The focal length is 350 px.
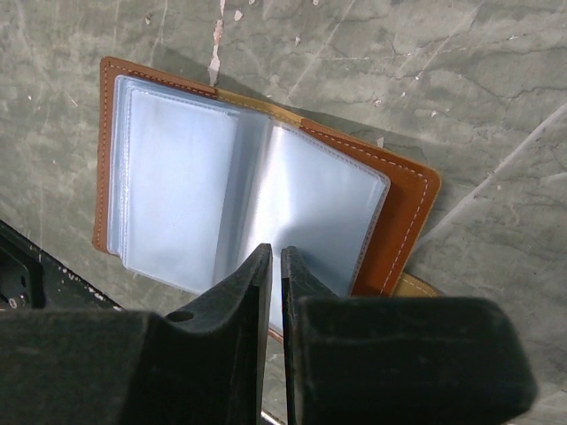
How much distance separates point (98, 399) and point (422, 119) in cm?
12.3

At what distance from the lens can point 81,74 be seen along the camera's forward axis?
0.20 metres

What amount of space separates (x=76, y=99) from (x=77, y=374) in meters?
0.23

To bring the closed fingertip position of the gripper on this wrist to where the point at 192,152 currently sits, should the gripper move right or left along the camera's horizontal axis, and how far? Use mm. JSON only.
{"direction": "left", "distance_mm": 39}

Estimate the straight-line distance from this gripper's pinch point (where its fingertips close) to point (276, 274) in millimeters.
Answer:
15

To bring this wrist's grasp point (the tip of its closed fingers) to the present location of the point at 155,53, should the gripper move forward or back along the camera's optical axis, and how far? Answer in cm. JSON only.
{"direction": "forward", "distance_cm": 2.3}

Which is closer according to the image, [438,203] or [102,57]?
[438,203]

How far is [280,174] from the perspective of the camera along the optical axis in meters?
0.15

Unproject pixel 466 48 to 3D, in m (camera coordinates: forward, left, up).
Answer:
(0.112, -0.057, 0.053)

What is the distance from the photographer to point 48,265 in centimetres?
27.5

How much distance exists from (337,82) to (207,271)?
4.07 inches

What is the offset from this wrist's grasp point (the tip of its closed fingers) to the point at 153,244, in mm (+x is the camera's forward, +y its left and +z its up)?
(22, 64, 0)

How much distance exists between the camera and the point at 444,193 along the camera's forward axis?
126mm

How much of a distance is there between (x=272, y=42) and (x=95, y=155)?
139 millimetres

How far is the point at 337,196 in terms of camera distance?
13.7 centimetres

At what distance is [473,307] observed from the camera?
3.4cm

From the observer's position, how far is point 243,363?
0.217ft

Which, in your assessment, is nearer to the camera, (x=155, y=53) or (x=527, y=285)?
(x=527, y=285)

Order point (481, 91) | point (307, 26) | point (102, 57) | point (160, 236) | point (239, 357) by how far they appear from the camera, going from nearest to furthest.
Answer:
1. point (239, 357)
2. point (481, 91)
3. point (307, 26)
4. point (160, 236)
5. point (102, 57)

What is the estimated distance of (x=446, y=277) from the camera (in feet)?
0.44

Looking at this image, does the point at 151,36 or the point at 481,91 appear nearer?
the point at 481,91

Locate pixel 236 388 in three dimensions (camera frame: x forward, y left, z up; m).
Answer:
(0.062, 0.010, -0.032)

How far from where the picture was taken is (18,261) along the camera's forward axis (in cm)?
27.9

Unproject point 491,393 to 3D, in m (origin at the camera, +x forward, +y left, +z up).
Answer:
(0.028, -0.017, -0.015)

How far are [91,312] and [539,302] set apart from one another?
139 millimetres

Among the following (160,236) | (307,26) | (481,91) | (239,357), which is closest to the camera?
(239,357)
